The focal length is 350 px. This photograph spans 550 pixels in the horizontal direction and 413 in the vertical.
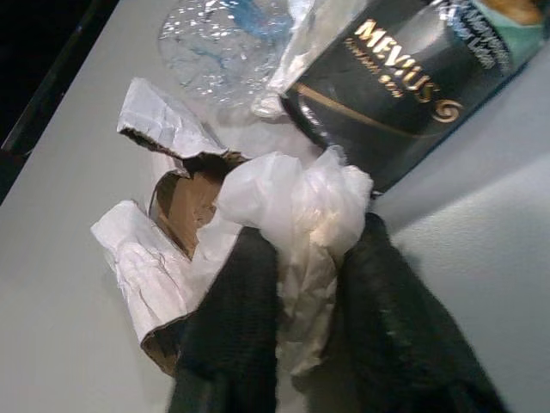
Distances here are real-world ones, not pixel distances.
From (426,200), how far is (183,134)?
3.62 inches

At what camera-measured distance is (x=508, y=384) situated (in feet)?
0.228

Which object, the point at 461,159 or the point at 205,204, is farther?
the point at 205,204

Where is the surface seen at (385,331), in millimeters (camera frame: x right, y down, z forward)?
(19, 22, 62)

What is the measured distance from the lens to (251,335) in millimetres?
61

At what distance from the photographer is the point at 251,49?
145 mm

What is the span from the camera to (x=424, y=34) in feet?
0.279

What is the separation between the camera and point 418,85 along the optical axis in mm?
85

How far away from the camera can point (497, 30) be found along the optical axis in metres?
0.084

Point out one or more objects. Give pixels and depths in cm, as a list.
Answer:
- pack [403, 77]: 8.5 cm

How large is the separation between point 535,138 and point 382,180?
3.8 centimetres

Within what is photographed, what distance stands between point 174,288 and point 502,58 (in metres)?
0.126

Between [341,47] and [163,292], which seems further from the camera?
[163,292]

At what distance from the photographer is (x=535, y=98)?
90mm

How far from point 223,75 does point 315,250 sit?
0.334 ft

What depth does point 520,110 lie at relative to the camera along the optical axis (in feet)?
0.299

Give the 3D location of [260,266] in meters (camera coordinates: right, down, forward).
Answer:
(-0.004, 0.012, 0.071)

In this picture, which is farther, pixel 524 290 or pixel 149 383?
pixel 149 383
